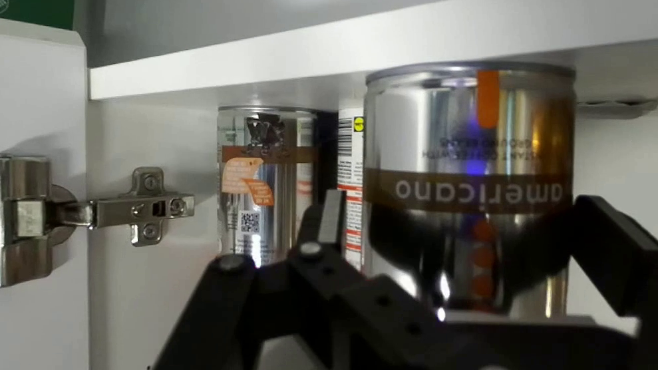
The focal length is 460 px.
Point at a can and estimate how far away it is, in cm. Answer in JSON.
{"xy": [468, 130], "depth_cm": 13.7}
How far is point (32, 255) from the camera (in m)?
0.239
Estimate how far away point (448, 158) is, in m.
0.139
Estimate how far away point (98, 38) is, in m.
0.848
